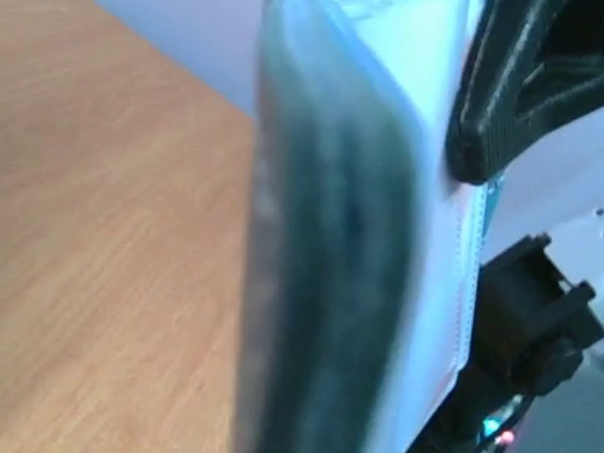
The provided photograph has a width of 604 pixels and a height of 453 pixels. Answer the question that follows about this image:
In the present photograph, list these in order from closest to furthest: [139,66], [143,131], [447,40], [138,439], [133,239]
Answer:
1. [447,40]
2. [138,439]
3. [133,239]
4. [143,131]
5. [139,66]

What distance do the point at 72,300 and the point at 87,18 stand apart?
0.420 m

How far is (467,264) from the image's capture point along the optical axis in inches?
5.61

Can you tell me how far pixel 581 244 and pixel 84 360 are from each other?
32.6 cm

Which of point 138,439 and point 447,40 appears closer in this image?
point 447,40

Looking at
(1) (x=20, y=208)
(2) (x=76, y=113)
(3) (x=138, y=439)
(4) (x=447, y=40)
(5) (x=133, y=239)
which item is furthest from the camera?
(2) (x=76, y=113)

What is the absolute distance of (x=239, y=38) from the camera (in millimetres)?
746

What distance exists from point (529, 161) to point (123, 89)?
0.445 m

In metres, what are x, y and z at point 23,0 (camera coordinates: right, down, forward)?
(-0.282, -0.229, 0.640)

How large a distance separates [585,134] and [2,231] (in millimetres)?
595

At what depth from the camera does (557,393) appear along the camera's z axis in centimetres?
66.0

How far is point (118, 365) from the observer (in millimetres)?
367

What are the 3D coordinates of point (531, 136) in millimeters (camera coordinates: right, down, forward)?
(46, -18, 135)

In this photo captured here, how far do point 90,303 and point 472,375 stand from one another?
0.270 metres

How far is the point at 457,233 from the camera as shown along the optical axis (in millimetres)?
132

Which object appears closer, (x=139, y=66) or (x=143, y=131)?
(x=143, y=131)

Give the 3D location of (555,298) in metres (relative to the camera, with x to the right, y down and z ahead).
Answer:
(0.166, 0.048, 0.432)

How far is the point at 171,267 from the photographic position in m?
0.463

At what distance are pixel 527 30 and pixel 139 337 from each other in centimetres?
32.4

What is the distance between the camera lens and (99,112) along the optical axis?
0.565 meters

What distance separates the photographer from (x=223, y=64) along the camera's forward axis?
76.1cm

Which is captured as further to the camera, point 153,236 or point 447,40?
point 153,236

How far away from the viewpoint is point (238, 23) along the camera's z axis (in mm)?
741
